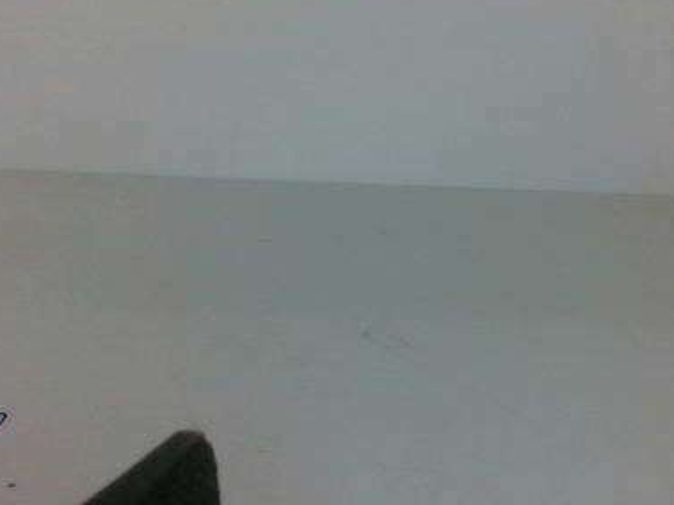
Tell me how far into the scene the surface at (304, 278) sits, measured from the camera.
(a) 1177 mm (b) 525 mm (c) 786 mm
b

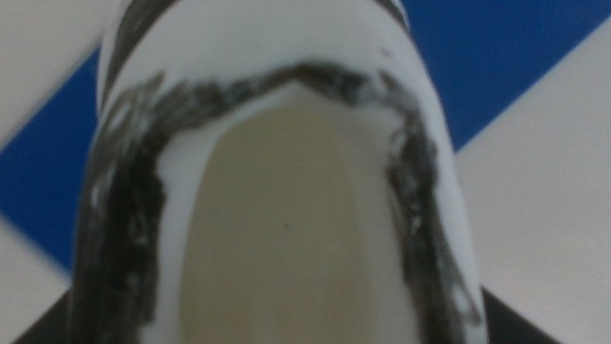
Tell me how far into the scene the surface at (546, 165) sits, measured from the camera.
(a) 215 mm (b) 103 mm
a

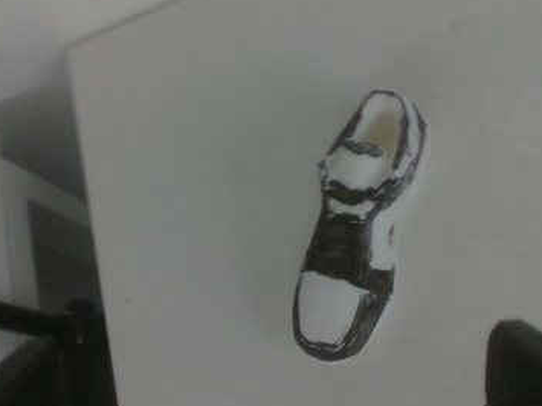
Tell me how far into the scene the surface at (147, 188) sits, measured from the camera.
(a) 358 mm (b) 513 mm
b

